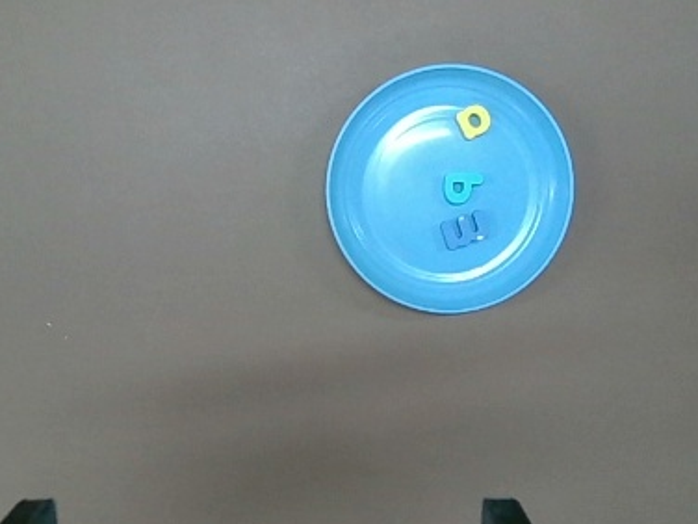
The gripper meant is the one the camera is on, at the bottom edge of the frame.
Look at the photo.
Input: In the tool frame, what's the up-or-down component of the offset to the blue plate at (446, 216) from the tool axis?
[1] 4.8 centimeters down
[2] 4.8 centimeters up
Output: [2]
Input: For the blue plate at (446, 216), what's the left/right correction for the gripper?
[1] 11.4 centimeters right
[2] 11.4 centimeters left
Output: [1]
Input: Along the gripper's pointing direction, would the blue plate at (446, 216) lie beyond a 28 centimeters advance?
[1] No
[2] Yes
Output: [2]
